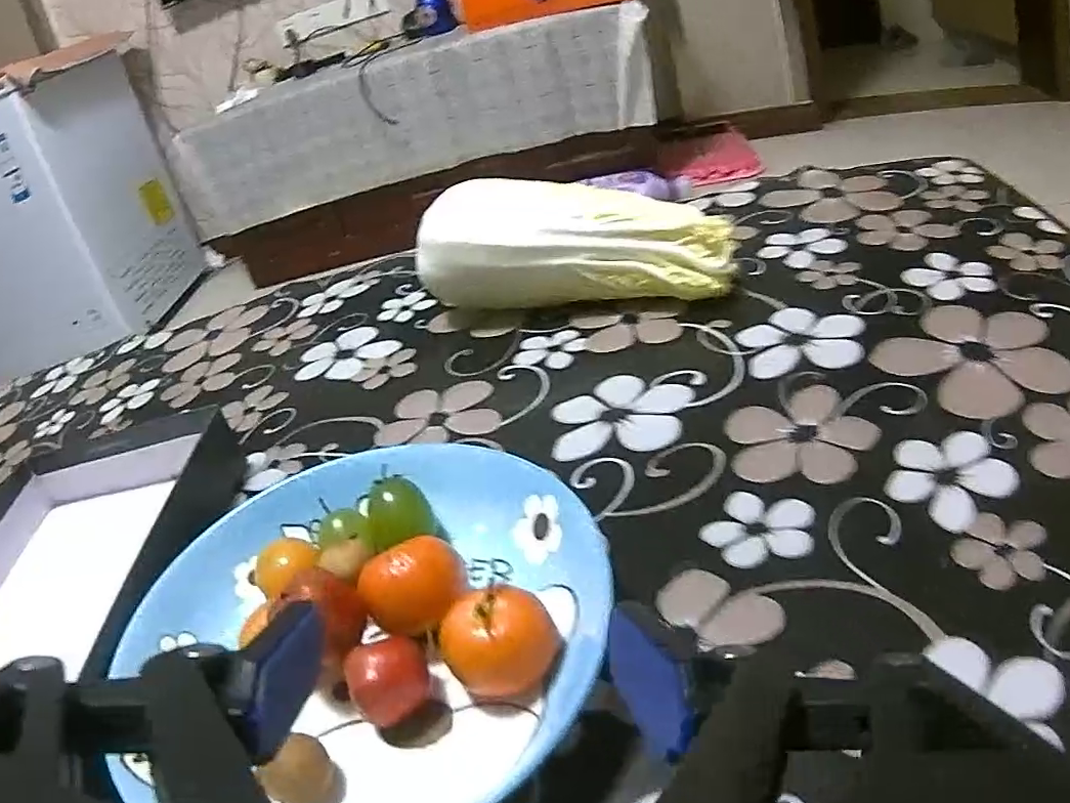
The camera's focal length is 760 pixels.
**Question:** From the viewpoint of someone facing the lens, which side is the brown kiwi on when compared to the napa cabbage, right or left?
**Answer:** right

**Question:** With a dark bar growing down from the image's top, would the brown kiwi stay uncovered longer than the napa cabbage?
**Answer:** yes

**Question:** If this photo were printed on thin paper and held up to a light, would the napa cabbage look to the left or right of the brown kiwi when seen from the back?
**Answer:** left

